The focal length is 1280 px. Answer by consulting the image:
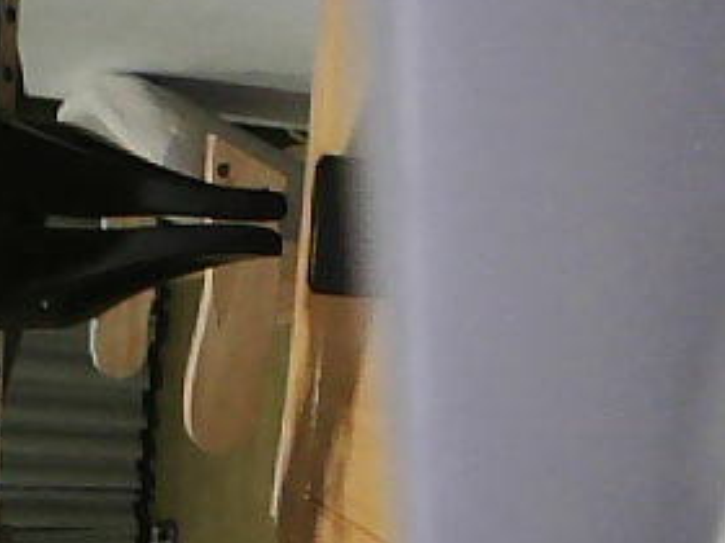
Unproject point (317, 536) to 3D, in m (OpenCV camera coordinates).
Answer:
(-0.018, 0.106, 0.508)

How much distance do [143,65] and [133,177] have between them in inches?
27.61

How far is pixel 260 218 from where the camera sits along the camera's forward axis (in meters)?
0.298

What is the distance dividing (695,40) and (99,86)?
1019mm

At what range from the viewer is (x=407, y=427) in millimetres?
65

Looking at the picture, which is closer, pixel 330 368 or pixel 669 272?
pixel 669 272

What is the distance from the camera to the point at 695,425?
0.221 ft

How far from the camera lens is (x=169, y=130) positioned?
0.981 meters

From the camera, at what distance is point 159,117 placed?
0.985 metres

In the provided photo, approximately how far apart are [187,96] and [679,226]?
3.322ft

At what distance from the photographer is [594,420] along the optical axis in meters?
0.064

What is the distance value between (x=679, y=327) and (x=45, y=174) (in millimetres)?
243

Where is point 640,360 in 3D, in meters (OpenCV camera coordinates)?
(0.015, 0.005, 0.067)

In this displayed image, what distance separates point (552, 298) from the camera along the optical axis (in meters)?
0.063

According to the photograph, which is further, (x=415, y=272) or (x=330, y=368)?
(x=330, y=368)

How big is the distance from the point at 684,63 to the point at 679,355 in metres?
0.016

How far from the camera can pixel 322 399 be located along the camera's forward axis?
0.519 metres

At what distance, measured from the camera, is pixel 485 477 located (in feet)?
0.203

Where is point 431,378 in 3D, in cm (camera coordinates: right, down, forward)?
(0.3, 0.5, 6.1)
